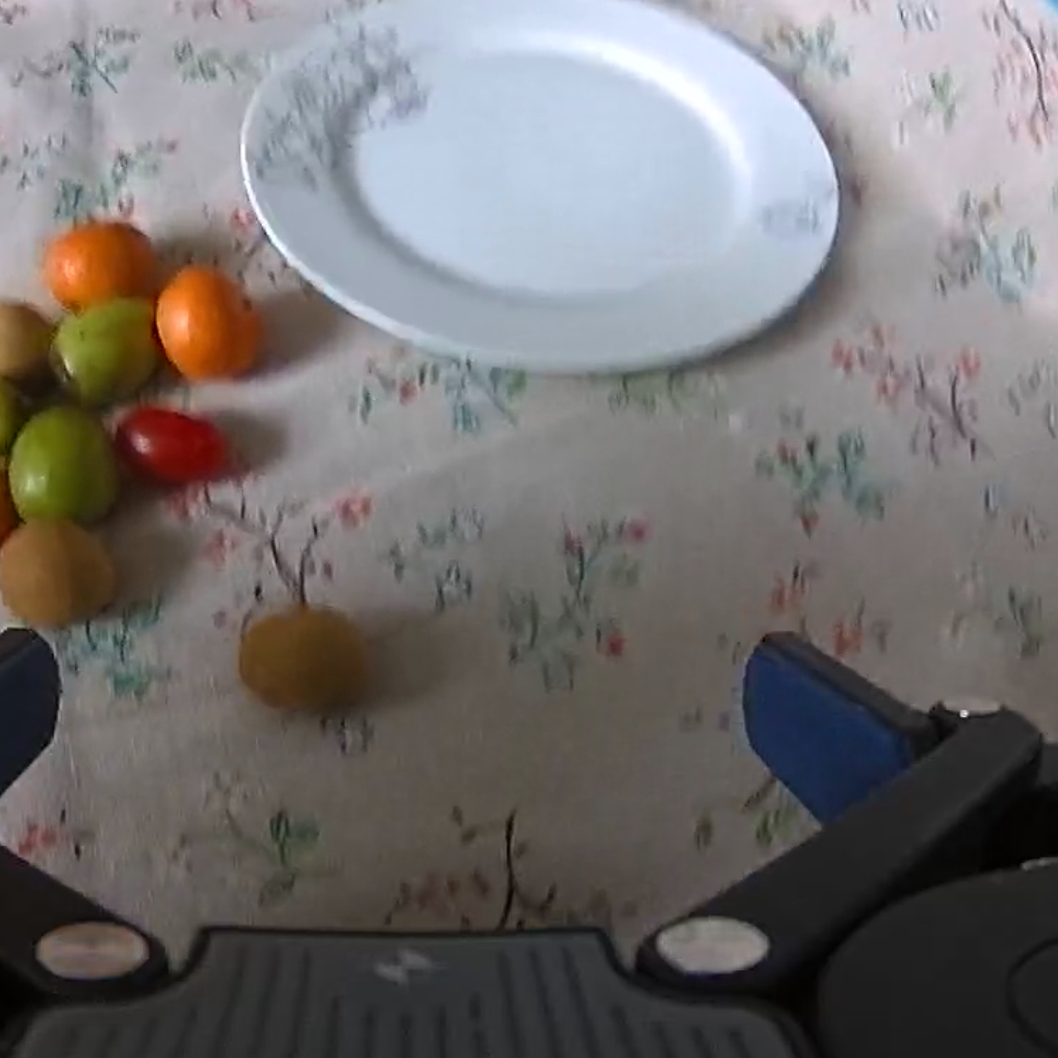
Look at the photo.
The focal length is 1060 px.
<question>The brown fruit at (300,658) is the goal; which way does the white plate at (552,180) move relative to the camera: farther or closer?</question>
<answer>closer</answer>
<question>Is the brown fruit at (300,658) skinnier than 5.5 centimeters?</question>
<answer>Yes</answer>
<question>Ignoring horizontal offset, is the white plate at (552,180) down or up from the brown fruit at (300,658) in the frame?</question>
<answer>up</answer>
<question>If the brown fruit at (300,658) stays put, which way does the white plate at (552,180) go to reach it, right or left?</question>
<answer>left</answer>
